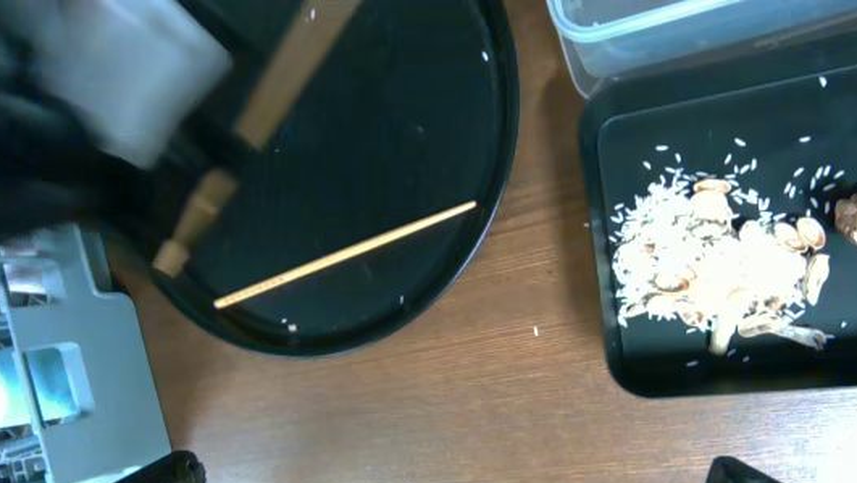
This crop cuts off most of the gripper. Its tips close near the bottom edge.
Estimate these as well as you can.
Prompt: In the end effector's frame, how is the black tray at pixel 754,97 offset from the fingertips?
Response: 0.183 meters to the right / 0.046 meters up / 0.266 meters forward

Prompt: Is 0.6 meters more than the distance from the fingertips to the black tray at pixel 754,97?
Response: Yes

